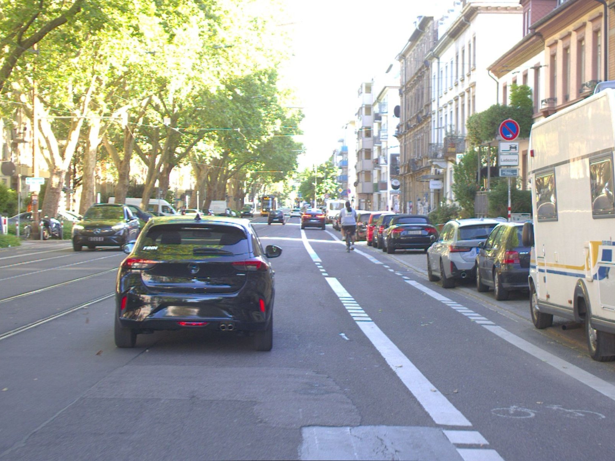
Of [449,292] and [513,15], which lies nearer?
[449,292]

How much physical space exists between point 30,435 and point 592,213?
24.1ft

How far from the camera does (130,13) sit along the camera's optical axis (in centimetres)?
4864

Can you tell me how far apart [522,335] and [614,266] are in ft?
14.2

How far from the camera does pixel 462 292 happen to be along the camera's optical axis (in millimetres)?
26719

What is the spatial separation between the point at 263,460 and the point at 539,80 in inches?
1904

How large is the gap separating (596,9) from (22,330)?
3161cm

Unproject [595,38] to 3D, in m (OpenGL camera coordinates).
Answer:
(9.71, 6.41, -44.34)

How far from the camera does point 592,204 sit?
14.0 m

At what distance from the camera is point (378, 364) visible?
13.4 metres

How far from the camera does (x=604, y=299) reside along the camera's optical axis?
1371 cm

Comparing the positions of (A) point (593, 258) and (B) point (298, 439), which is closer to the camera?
(B) point (298, 439)

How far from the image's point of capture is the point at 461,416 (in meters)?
10.1

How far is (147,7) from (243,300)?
130ft

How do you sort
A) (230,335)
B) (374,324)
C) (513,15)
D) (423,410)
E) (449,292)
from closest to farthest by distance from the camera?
(423,410) < (230,335) < (374,324) < (449,292) < (513,15)

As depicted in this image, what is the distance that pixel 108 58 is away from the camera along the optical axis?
6277 cm

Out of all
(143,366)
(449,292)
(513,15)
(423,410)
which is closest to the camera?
(423,410)

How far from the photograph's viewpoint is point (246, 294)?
43.9ft

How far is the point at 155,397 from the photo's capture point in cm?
1060

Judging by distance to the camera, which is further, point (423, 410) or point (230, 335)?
point (230, 335)

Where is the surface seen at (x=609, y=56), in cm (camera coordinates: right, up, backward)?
(977, 560, -4259)

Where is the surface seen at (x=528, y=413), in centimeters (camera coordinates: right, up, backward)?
(174, -143, -1036)

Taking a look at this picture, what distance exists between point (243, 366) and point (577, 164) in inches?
178
